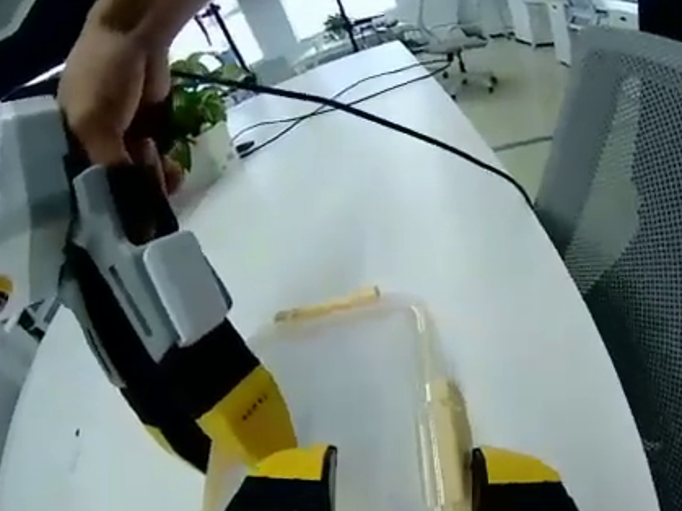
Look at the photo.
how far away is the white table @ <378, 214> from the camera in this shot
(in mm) 357 millimetres.
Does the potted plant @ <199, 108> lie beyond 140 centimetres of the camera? Nope.
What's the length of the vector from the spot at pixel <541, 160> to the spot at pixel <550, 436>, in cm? 189.2 centimetres.
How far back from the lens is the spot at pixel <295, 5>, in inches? 161.9 inches.
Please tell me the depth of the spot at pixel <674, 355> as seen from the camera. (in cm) 13.4 centimetres.
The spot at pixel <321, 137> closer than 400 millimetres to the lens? Nope.
